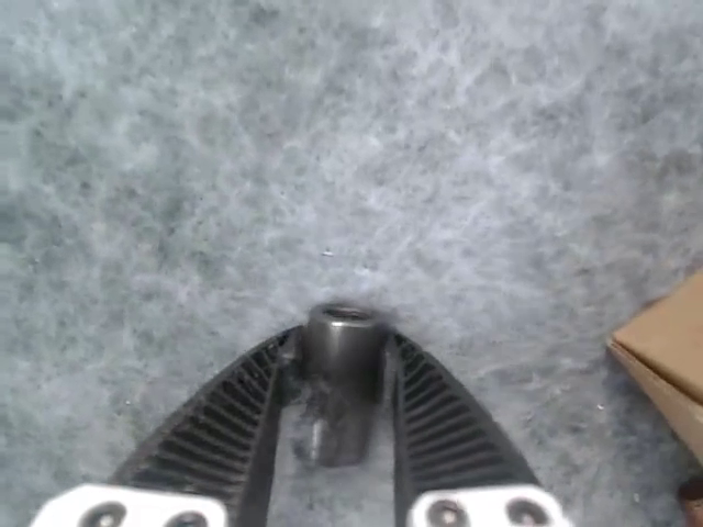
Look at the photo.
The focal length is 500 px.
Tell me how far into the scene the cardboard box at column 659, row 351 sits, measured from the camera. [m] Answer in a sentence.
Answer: From the lens, the cardboard box at column 659, row 351 is about 0.113 m away.
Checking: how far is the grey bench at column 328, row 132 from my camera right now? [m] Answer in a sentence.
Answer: Relative to the camera, the grey bench at column 328, row 132 sits at a depth of 0.122 m.
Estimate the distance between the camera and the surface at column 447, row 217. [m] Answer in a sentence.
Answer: In this image, the depth of the surface at column 447, row 217 is roughly 0.124 m.
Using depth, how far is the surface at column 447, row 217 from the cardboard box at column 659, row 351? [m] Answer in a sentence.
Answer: The distance from the surface at column 447, row 217 to the cardboard box at column 659, row 351 is 0.057 m.
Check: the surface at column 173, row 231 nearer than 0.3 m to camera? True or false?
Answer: true
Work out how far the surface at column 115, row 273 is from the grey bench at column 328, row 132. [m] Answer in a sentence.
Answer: The surface at column 115, row 273 and the grey bench at column 328, row 132 sit about 0.065 m from each other.
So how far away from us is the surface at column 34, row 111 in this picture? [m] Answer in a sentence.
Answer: The surface at column 34, row 111 lies at roughly 0.122 m from the camera.
